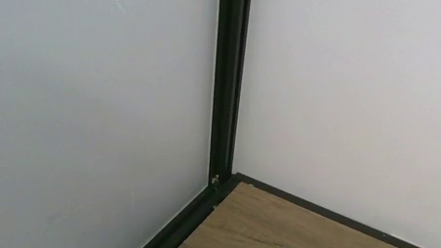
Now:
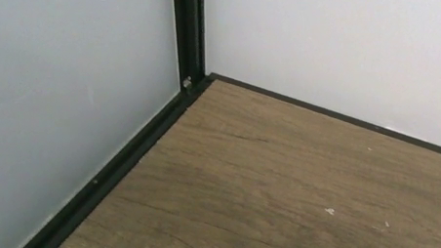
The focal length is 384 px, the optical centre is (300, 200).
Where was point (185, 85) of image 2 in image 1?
[213, 181]
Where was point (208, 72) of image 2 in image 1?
[234, 171]
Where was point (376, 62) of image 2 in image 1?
[384, 181]
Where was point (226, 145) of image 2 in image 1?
out of view
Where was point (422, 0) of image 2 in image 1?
[427, 136]
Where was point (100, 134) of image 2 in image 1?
[135, 230]
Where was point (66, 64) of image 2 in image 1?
[118, 178]
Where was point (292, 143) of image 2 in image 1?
out of view
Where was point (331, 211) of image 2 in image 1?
out of view
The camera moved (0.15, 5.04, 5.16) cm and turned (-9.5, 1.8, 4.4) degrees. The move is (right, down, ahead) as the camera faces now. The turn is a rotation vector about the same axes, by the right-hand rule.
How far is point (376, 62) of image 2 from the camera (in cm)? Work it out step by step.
In image 1: (384, 181)
Lens distortion: small
Without the rotation = (384, 181) rotated by (9.5, -1.8, -4.4) degrees = (369, 110)
Parallax in y = 110 - 62 = 48 px
Pixels from centre = 110 - 200 = -90 px
Depth = (focal length * move down - pixels from centre * move ahead) / parallax = (384 * 5.04 - (-90) * 5.16) / 48 = (1935.36 - (-464.4)) / 48 = 2399.76 / 48 = 50.0 cm
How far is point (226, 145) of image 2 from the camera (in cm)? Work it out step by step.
In image 1: out of view, so can't triangulate
Depth ~ 45.5 cm
